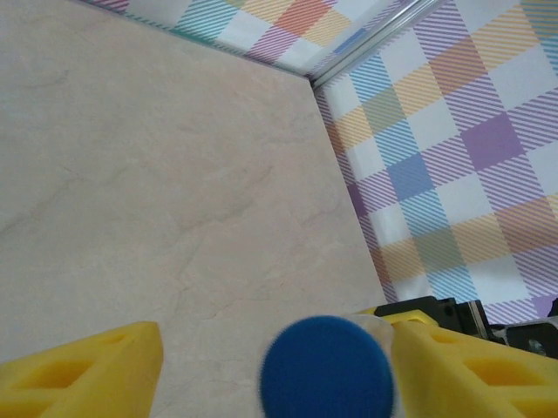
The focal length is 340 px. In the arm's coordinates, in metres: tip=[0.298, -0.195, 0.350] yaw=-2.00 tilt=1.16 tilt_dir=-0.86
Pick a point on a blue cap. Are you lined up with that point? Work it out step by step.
Blue cap: at (324, 367)
Spot straight below the gripper: (276, 339)
Offset right in the picture: about -0.007 m, ignoring height (the point only appears right of the landing spot because of the viewpoint)
Offset up in the picture: about -0.010 m
Picture right, in the arm's axes = (cos(yaw), sin(yaw)) = (cos(-2.00), sin(-2.00)) = (-0.416, -0.909)
Picture up, in the arm's axes = (-sin(yaw), cos(yaw)) = (0.909, -0.416)
Move = offset right * picture right + offset up * picture up = -0.007 * (-0.416, -0.909) + (-0.010) * (0.909, -0.416) = (-0.006, 0.011) m
Target = tip + move = (0.298, -0.195) + (-0.006, 0.011) = (0.292, -0.184) m
Length of the move = sqrt((-0.006)^2 + 0.011^2) = 0.013 m
Lined up (within 0.02 m)? 0.013 < 0.02, so yes
